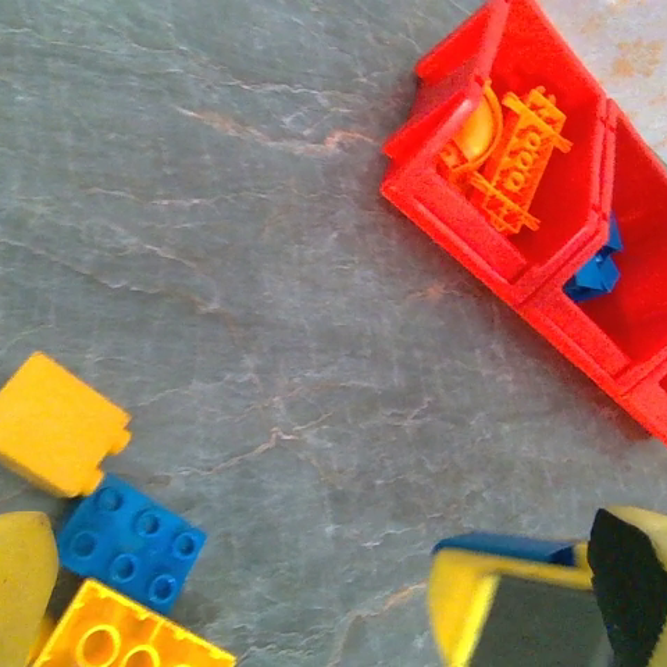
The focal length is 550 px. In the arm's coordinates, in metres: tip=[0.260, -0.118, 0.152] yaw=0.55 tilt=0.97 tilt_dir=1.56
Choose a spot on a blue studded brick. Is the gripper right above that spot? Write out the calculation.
Blue studded brick: pixel (131, 539)
Going straight down, the gripper lands at: (104, 527)
Offset right in the image ≈ 0.010 m
Offset up in the image ≈ -0.004 m
Image right, in the arm's axes = (cos(yaw), sin(yaw)) = (cos(0.55), sin(0.55)) = (0.853, 0.523)
Image up, in the arm's axes = (-sin(yaw), cos(yaw)) = (-0.523, 0.853)
Move = offset right · image right + offset up · image up = 0.010 · (0.853, 0.523) + (-0.004) · (-0.523, 0.853) = (0.011, 0.002) m
New position = tip + move = (0.260, -0.118) + (0.011, 0.002) = (0.271, -0.116) m
Distance to move = √(0.011² + 0.002²) = 0.011 m
Lined up (within 0.02 m)? 0.011 < 0.02, so yes
